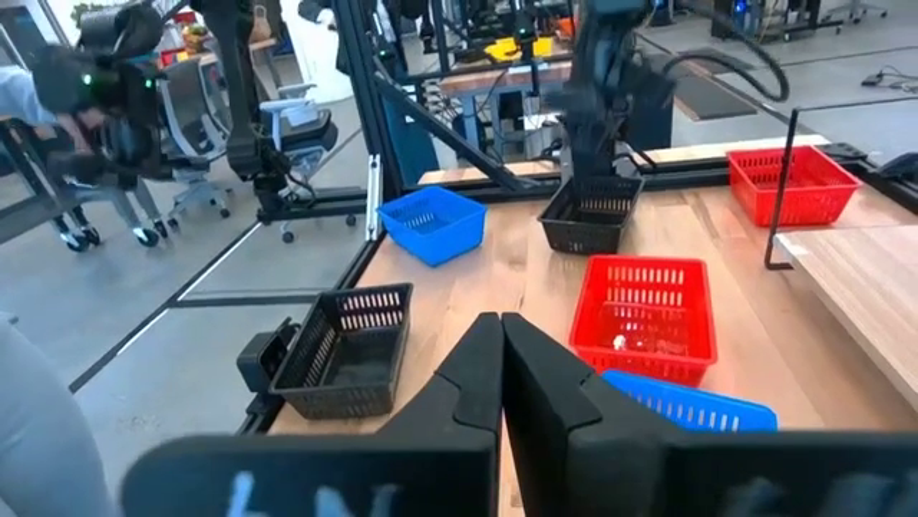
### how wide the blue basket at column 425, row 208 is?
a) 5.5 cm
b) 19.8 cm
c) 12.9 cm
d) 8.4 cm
c

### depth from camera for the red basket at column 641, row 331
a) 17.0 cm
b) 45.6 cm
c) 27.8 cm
b

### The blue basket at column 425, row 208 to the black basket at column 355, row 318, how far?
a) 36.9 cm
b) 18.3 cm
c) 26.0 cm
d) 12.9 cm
c

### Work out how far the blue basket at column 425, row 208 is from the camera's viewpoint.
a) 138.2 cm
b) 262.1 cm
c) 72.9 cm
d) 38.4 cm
c

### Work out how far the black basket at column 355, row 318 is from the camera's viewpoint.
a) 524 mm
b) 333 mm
a

